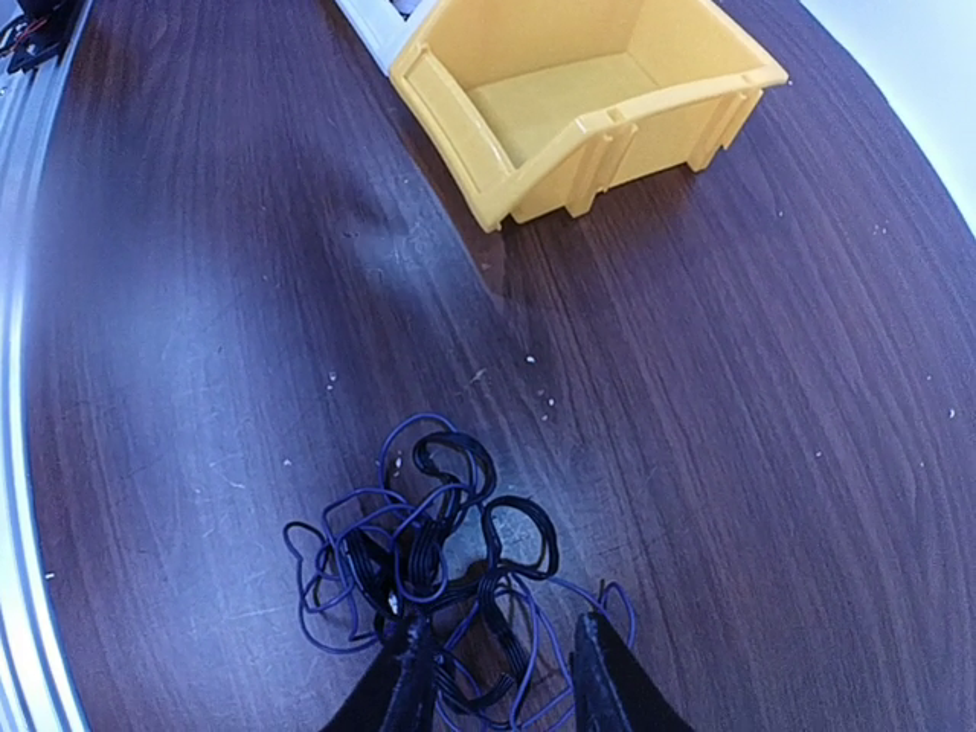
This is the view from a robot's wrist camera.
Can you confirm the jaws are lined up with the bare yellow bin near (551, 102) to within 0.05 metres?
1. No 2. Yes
1
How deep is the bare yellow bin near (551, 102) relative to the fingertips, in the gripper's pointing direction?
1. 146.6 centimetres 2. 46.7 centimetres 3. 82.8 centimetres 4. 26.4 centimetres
4
